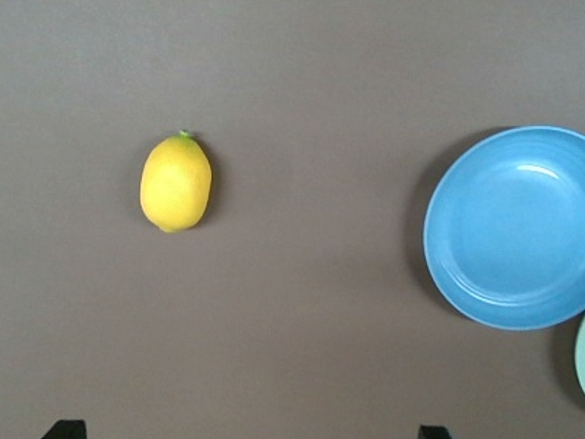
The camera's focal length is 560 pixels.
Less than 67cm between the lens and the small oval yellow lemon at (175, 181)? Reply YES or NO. YES
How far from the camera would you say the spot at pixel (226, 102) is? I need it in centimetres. 53
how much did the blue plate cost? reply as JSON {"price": null, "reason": "can't tell the plate's cost from a photo"}
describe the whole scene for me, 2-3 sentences A yellow lemon sits on the left of a plain grey-brown surface, with a round blue plate on the right that's cut off by the frame. Below the plate, the edge of something pale green just shows at the right side. Two dark tips, probably the gripper's, poke in along the bottom.
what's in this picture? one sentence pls A lemon and a blue plate on a grey-brown surface, with a sliver of a pale green item at the right edge and two dark tips at the bottom.
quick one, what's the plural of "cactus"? It's "cacti", though "cactuses" is also accepted.
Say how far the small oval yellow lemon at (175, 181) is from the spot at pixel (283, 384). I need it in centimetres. 25
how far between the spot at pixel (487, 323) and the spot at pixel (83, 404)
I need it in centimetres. 43
